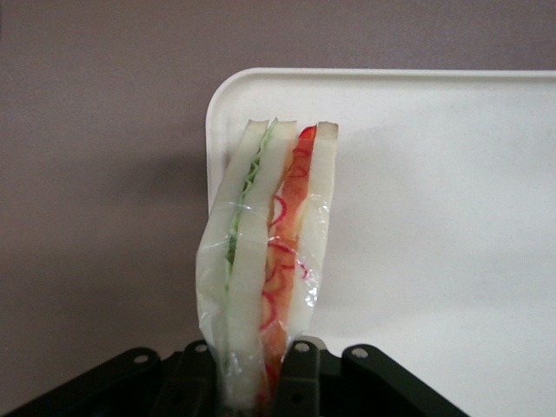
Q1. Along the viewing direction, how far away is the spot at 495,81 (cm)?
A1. 19.7 cm

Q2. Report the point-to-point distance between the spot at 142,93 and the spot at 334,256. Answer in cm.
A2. 17.0 cm

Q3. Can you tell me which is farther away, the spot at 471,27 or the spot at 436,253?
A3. the spot at 436,253

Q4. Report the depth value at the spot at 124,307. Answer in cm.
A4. 26.9 cm

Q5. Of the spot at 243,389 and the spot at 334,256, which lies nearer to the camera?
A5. the spot at 243,389

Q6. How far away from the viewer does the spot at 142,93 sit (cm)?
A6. 22.3 cm

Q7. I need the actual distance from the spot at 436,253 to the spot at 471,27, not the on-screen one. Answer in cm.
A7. 13.8 cm

